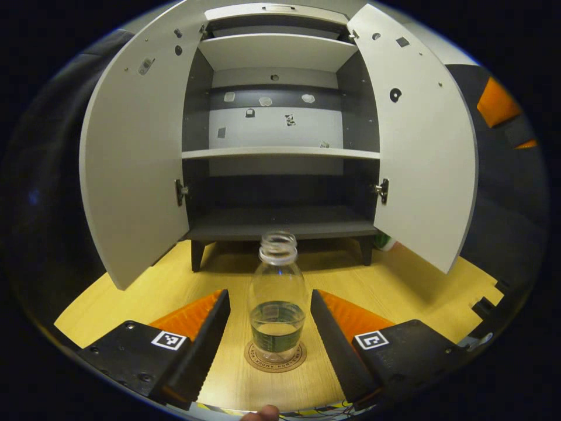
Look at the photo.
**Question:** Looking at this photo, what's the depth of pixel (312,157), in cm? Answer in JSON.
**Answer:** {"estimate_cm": 62.1}

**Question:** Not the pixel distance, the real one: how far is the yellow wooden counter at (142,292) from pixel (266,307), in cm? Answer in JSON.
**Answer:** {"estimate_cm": 38.5}

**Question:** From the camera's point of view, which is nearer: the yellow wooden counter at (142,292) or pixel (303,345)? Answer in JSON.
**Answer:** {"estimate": "pixel (303,345)"}

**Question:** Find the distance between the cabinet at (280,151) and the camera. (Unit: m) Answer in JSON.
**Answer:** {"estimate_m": 0.365}

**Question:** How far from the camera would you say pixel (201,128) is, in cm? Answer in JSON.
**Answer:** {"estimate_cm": 49.8}

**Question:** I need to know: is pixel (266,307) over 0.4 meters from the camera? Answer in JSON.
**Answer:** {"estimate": false}

